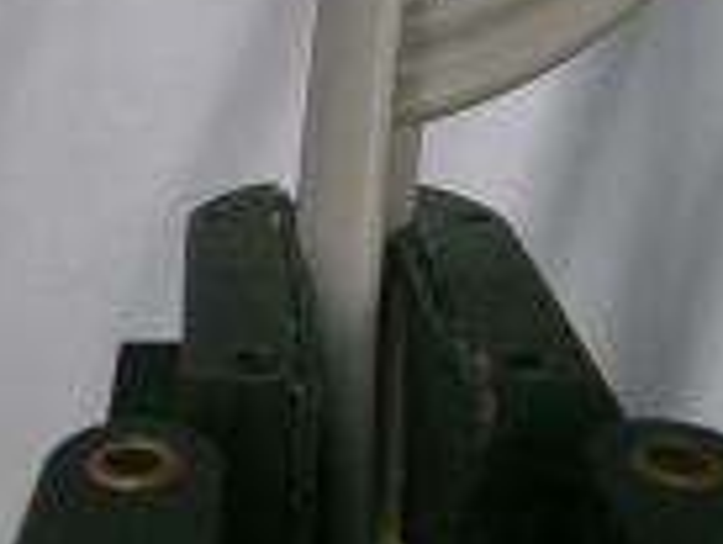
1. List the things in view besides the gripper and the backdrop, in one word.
Rack
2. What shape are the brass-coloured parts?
Round rings
3. How much distance separates the camera from the spot seen at 366,34?
9.4 centimeters
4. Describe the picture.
Dark gripper jaws close around an upright, pale grey piece with curved parts branching off it, in front of a pale, blurry backdrop.
5. What is the distance between the surface at 298,277 and the spot seen at 366,34, measured point to point?
2.1 centimeters
6. Judging by depth only, is the surface at 298,298 nearer to the viewer than the surface at 715,525?
Nope
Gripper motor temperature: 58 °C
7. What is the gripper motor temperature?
58 °C
